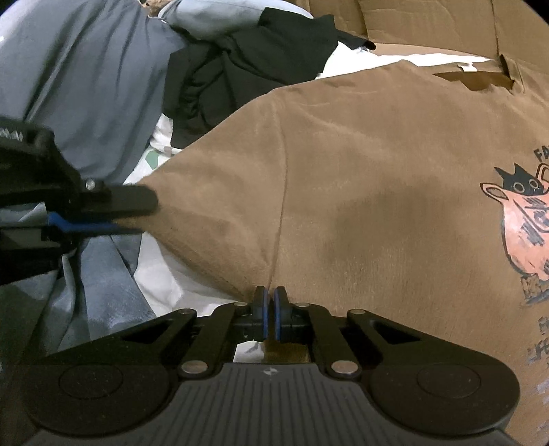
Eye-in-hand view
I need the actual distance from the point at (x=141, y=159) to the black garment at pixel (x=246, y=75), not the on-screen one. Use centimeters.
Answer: 20.0 centimeters
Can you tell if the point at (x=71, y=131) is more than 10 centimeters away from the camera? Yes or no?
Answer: yes
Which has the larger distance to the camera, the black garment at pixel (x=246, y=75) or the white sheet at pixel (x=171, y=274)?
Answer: the black garment
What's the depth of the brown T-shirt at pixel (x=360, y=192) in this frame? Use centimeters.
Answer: 16.1 centimeters
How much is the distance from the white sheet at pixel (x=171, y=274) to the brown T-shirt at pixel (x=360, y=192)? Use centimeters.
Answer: 15.7 centimeters
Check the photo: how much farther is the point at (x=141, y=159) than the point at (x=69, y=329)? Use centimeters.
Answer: 17.5 centimeters
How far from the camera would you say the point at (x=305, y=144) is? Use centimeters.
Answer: 19.9 centimeters
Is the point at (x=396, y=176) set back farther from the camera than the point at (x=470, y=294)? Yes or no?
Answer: yes
